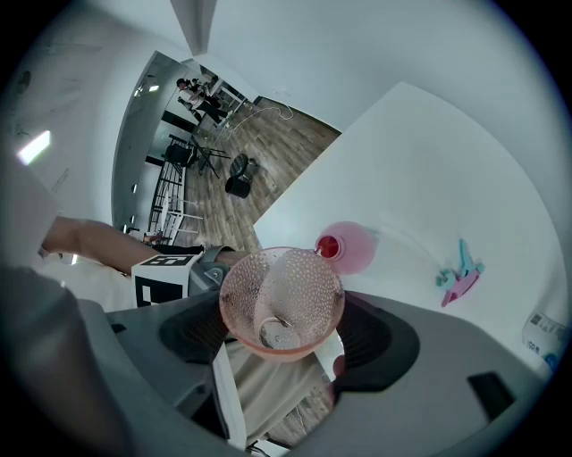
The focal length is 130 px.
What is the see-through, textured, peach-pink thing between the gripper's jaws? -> A translucent cup
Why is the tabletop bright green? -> The tabletop is actually white, not green.
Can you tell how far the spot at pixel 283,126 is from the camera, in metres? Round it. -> 1.6m
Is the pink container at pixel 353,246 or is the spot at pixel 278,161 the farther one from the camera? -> the spot at pixel 278,161
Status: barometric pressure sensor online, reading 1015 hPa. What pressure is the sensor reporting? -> The sensor is reporting 1015 hPa.
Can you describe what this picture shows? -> A gripper holds a translucent pinkish cup near a white table with a pink container and a small pink and teal object on it, in a room with a wood-look floor.
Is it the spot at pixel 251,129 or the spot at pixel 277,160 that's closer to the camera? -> the spot at pixel 277,160
